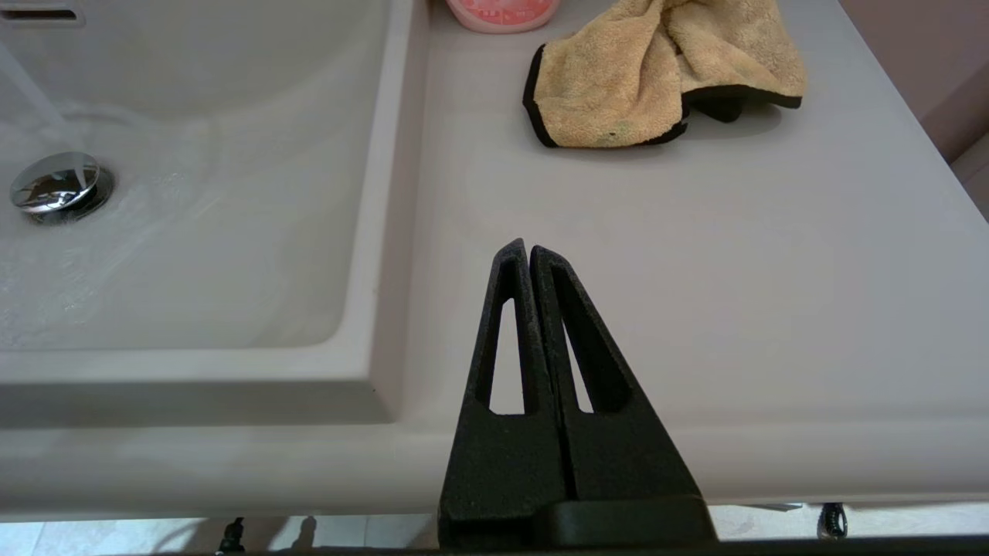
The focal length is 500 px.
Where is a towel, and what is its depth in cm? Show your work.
Position in the image: (657, 77)
Edges: (528, 74), (806, 74)
Size in pixels = 806 − 528 = 278 px
Physical size ≈ 18.4 cm
Distance from the camera = focal length × physical size ÷ size in pixels = 500 × 18.4 ÷ 278 = 33.1 cm
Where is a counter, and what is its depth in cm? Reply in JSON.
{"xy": [695, 269], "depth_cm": 28.0}
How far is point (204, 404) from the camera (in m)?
0.212
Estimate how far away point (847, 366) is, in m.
0.247
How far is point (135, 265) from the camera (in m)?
0.348
